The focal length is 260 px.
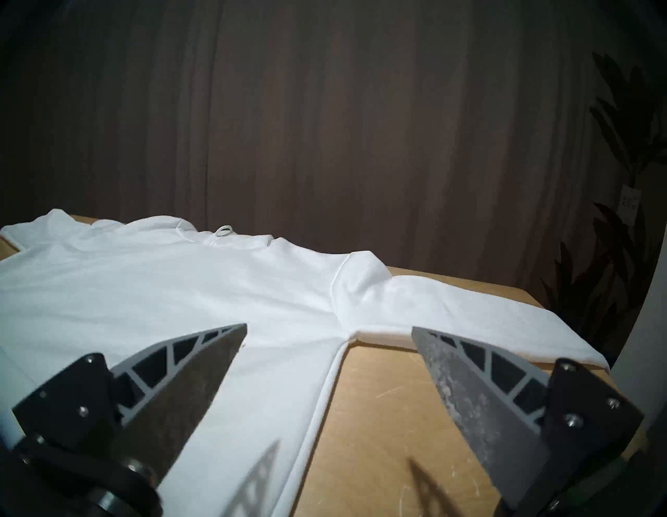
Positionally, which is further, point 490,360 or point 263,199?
point 263,199

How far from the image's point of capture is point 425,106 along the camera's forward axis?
88.7cm

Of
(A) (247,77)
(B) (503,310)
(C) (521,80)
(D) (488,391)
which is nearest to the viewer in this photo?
(D) (488,391)

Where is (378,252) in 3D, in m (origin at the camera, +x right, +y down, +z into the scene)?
(0.211, -0.017, 1.100)

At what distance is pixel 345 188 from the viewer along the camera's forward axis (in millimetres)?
1043

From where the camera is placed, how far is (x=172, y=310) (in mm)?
269

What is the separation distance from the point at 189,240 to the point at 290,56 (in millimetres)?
891

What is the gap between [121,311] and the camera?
25.0cm

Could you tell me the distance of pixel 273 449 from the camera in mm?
149

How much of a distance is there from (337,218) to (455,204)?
47.7 centimetres

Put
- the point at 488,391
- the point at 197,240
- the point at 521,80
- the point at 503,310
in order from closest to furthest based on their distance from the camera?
1. the point at 488,391
2. the point at 503,310
3. the point at 197,240
4. the point at 521,80

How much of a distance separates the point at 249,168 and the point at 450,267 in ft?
3.139

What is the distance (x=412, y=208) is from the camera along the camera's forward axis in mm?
1015

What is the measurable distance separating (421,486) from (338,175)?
1017mm

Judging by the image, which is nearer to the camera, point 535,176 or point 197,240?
point 197,240

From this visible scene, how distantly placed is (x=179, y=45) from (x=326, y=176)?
0.895 meters

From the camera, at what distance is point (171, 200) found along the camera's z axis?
114.1 cm

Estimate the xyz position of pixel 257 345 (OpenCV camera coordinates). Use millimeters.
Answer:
(-69, 85, 236)

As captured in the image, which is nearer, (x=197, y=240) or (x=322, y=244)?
(x=197, y=240)

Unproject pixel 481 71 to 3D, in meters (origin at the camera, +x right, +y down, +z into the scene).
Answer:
(0.561, -0.683, 0.800)

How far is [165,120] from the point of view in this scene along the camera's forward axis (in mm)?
1027

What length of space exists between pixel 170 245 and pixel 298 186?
28.34 inches

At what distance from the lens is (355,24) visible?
84.2 centimetres
